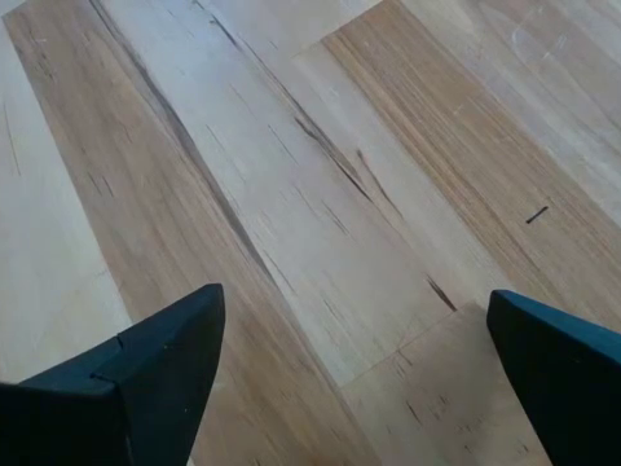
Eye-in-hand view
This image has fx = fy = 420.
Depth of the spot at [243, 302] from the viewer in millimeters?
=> 126mm
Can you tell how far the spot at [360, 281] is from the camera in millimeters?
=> 121mm
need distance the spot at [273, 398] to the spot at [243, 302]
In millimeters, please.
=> 28mm
